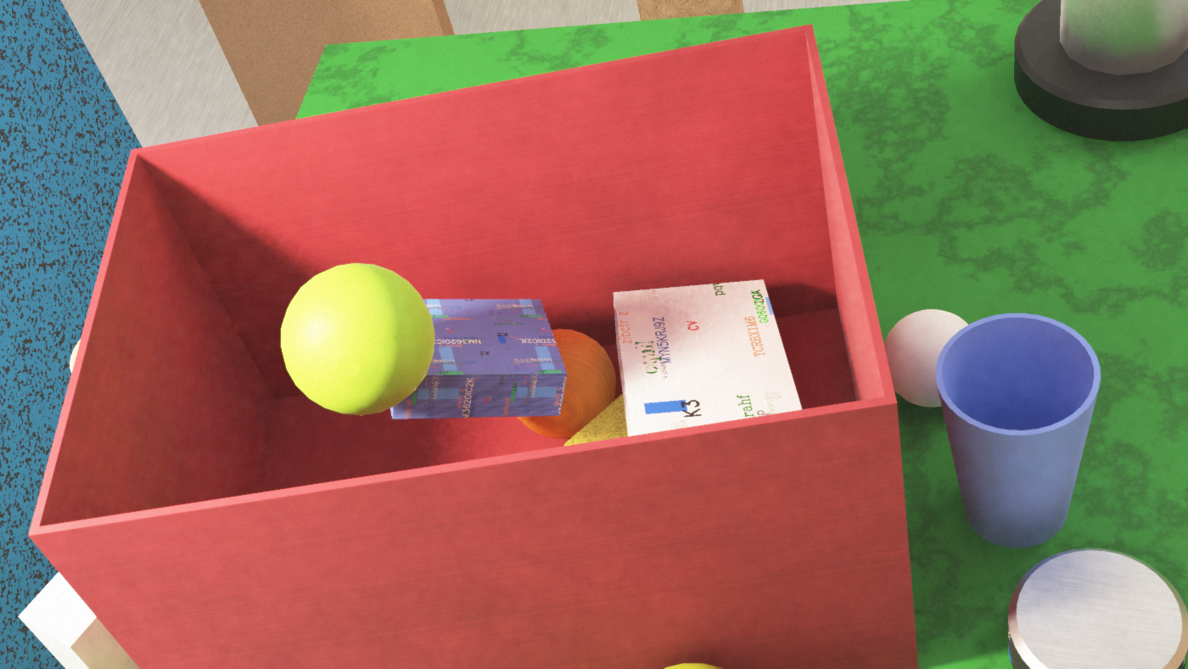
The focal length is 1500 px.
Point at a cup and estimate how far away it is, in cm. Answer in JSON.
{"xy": [1017, 395], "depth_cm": 80.1}
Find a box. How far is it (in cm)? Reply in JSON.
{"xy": [489, 362], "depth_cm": 81.2}
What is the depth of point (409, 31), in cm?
246.8
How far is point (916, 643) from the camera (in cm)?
75.2
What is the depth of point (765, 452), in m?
0.633
